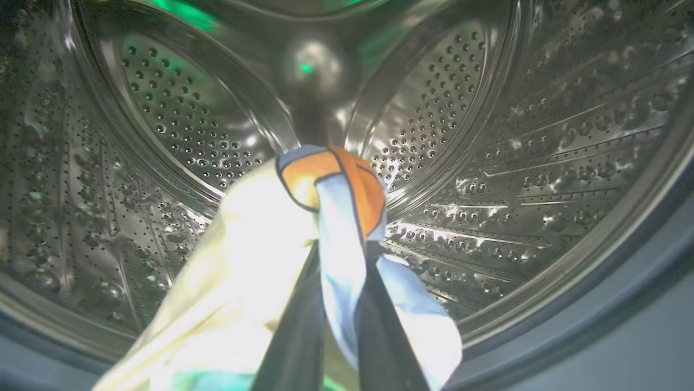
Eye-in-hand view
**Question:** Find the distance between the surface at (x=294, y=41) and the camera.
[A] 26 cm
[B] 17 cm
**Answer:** [A]

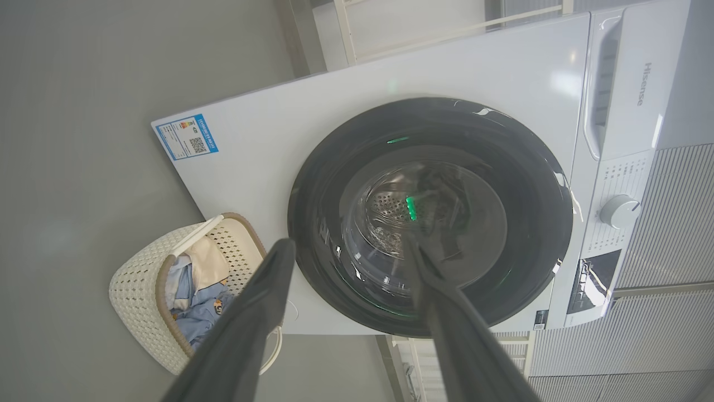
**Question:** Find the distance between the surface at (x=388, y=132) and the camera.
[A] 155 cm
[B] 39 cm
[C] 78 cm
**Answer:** [B]

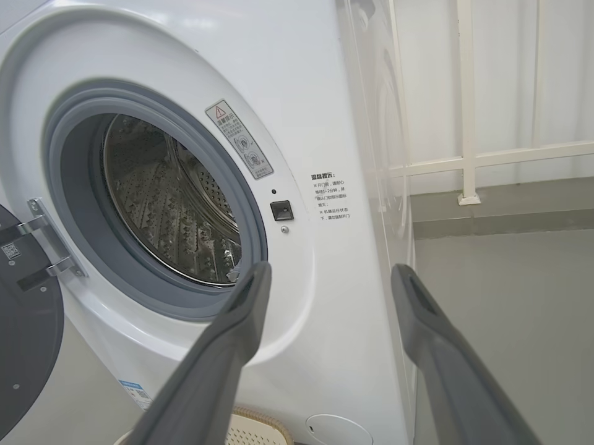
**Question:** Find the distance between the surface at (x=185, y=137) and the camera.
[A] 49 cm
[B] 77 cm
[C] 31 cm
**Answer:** [C]

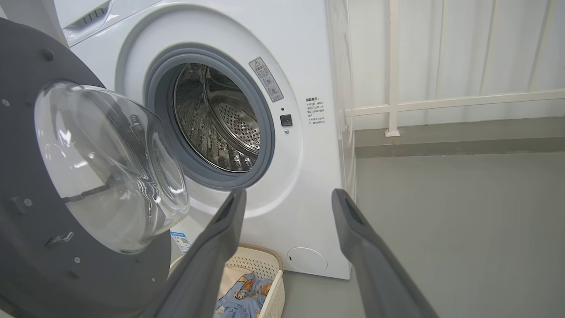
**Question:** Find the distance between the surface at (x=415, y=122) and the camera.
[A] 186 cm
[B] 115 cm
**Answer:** [B]

